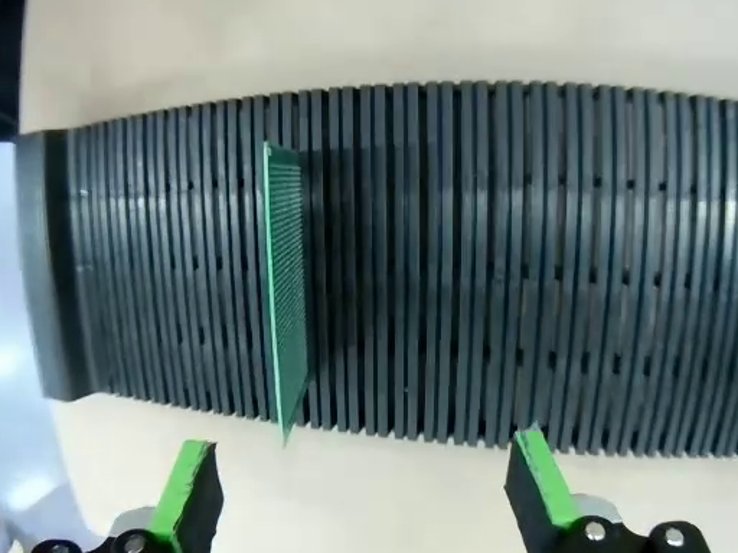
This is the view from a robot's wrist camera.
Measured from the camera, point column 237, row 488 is 32.4 centimeters away.
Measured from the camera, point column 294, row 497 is 31.3 centimeters away.
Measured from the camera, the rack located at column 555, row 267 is 23.2 centimeters away.
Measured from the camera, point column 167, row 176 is 27.7 centimeters away.
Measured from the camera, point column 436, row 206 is 24.0 centimeters away.
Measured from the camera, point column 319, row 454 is 30.0 centimeters away.
